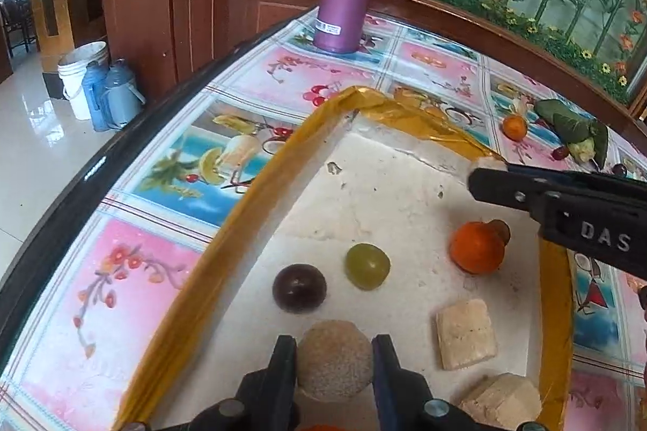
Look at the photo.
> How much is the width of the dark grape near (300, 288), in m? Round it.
Just about 0.03 meters.
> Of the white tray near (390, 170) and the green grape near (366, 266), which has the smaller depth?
The green grape is in front.
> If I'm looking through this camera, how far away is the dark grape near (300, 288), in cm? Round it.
16 centimeters.
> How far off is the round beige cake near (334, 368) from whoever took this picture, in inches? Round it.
The round beige cake near (334, 368) sits about 4 inches away.
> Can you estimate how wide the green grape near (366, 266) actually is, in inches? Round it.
1 inch or so.
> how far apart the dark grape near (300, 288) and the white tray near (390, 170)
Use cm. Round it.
Estimated: 13 centimeters.
